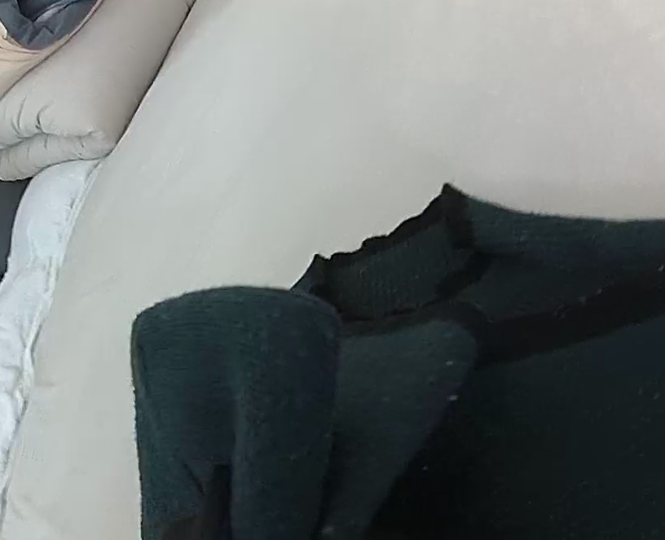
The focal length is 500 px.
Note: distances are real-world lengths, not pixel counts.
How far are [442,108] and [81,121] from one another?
871mm

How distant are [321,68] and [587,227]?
0.266 metres

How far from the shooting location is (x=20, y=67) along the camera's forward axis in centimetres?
80.6

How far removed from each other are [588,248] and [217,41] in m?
0.661

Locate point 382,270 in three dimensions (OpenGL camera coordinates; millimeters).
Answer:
(21, 0, -213)

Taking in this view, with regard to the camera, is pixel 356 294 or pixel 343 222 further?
pixel 343 222

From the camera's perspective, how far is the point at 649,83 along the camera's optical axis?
0.156 m

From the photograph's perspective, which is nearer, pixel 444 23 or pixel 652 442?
pixel 652 442

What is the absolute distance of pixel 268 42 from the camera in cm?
48.2

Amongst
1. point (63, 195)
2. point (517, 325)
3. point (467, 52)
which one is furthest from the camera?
point (63, 195)

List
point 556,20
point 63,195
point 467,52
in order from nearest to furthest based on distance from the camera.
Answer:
point 556,20
point 467,52
point 63,195

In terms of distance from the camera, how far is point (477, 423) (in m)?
0.143

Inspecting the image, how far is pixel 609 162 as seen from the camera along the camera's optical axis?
0.523 ft

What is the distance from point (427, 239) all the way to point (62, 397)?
0.555 metres

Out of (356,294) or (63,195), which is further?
(63,195)

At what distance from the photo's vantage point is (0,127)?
95.0 cm

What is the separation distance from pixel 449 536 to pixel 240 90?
449mm

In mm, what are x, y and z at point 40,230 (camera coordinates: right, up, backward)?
(-644, 109, -982)

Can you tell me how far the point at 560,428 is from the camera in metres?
0.126

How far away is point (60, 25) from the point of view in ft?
2.608

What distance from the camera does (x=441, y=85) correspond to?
0.810 ft

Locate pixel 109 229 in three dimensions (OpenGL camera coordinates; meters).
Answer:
(-0.317, 0.066, -0.670)

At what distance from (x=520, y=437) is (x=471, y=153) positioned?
12.7cm
